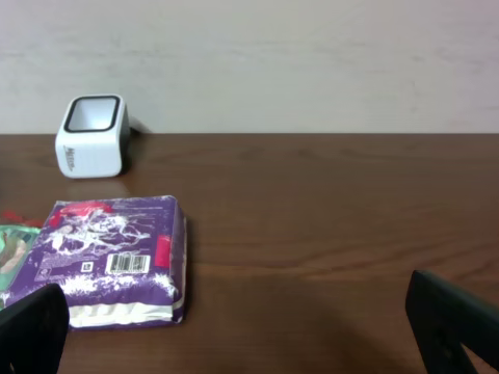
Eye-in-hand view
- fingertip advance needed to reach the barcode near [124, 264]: 5.3 inches.
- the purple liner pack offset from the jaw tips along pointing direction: 5.8 inches.
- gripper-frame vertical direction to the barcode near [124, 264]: Down.
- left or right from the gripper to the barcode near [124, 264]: Left.
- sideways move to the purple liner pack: 3.7 inches to the left.
